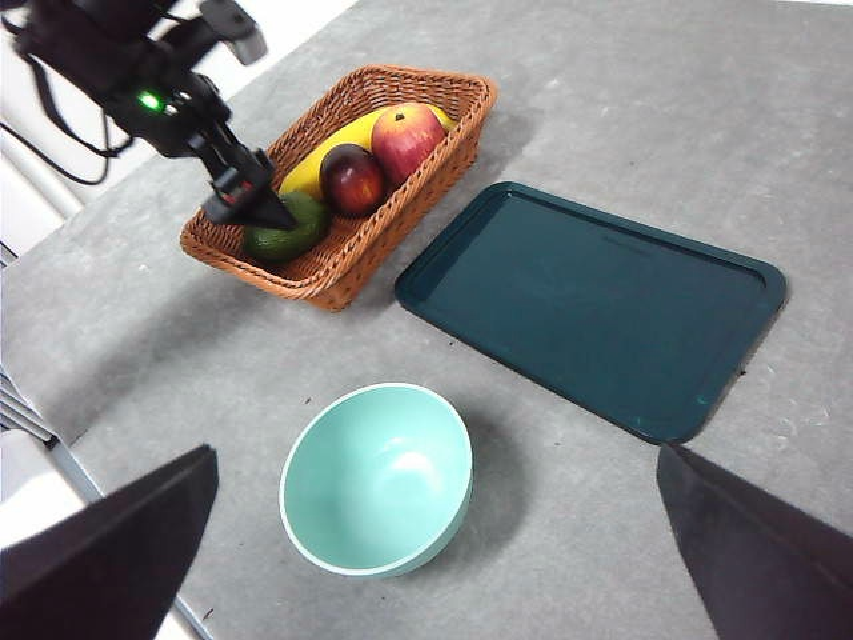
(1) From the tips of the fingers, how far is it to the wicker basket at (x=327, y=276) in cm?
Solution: 35.7
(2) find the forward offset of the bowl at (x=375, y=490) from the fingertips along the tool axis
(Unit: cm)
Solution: 22.8
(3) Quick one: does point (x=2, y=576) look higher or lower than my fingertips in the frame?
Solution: lower
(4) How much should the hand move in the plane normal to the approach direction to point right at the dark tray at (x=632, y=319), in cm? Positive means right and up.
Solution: 14.0, -8.6
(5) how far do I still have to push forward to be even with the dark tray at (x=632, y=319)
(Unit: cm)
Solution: 29.9
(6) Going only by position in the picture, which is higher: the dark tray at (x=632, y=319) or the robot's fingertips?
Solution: the dark tray at (x=632, y=319)
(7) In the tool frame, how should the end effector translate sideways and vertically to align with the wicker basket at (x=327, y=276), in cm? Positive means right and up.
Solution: -8.5, -6.6
